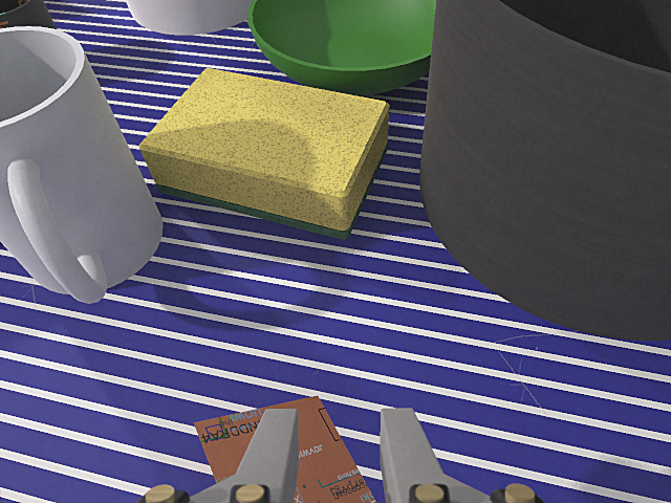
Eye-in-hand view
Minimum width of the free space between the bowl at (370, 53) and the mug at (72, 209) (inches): 4.1
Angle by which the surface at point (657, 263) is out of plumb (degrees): 2
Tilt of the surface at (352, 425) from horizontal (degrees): 0
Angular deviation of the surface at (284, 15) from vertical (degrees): 38
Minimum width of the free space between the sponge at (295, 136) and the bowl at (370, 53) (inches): 0.4
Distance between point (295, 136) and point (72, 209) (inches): 4.3
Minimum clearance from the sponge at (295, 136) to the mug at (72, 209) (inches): 0.3
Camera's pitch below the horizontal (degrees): 53
